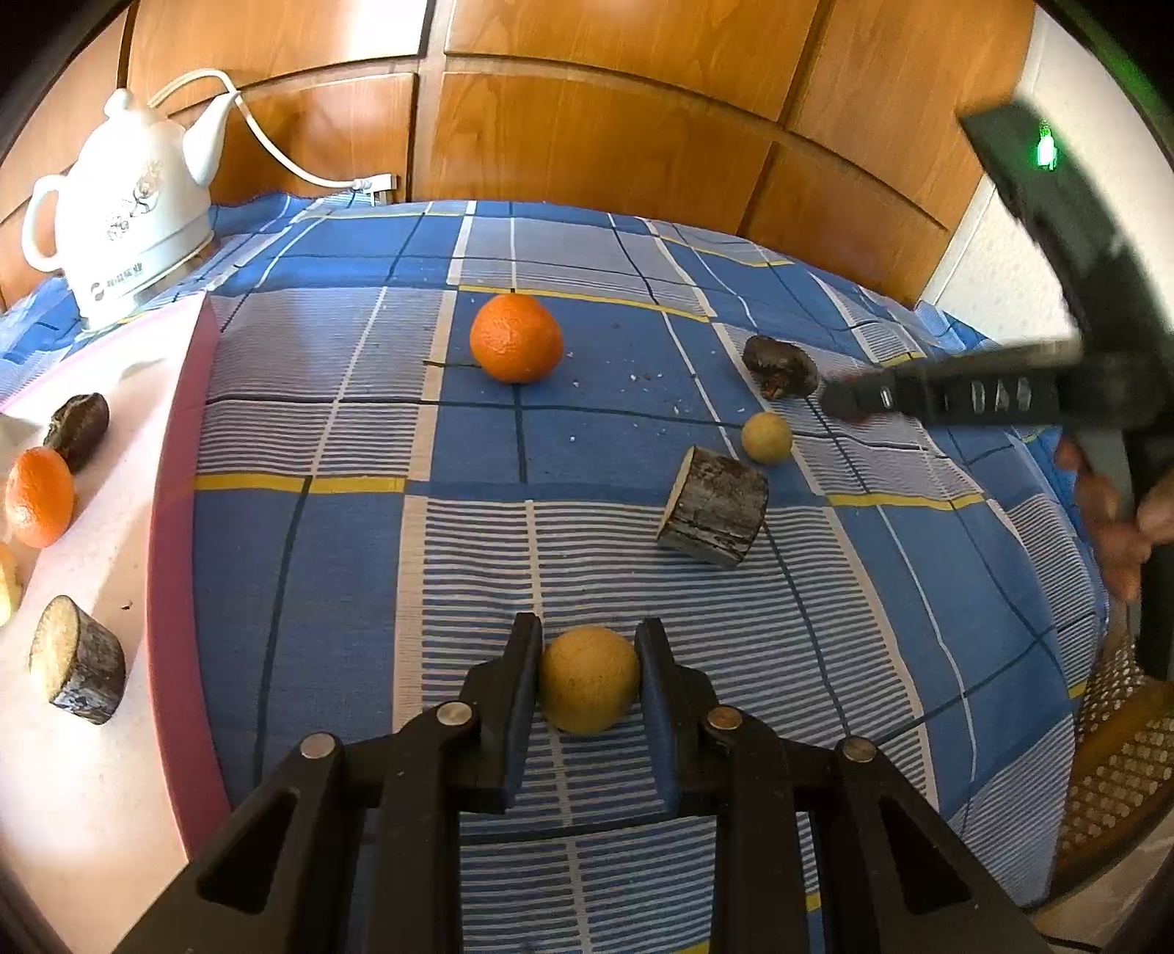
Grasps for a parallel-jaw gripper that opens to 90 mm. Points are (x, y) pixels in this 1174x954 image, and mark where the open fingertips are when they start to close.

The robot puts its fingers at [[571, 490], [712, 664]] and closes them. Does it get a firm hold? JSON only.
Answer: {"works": false, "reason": "misses"}

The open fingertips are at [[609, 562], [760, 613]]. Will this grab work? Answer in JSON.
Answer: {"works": false, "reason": "misses"}

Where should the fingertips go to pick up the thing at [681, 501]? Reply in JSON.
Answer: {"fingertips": [[631, 499], [765, 554]]}

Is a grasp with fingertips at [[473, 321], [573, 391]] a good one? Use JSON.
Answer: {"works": true}

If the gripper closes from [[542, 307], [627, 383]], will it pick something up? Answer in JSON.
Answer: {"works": false, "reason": "misses"}

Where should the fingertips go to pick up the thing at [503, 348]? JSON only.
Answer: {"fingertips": [[447, 348], [583, 363]]}

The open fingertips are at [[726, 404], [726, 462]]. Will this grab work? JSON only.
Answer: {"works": false, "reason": "slips"}

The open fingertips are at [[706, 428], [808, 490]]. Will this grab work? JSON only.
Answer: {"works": false, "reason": "slips"}

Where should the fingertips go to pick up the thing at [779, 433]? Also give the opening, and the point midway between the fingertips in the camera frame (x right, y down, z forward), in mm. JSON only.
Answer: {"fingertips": [[749, 408], [779, 488]], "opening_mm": 52, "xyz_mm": [81, -30, 191]}

